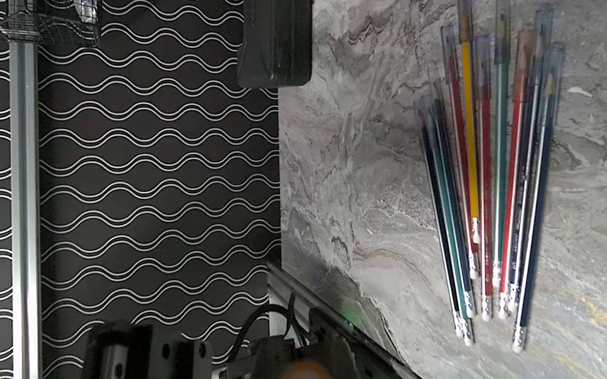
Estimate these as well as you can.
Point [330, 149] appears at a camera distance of 21.1 inches.
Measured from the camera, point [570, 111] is 9.5 inches away.
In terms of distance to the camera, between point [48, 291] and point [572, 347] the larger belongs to point [48, 291].
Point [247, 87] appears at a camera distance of 27.2 inches.
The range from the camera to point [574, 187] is 9.6 inches.
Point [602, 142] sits 8.9 inches from the camera.
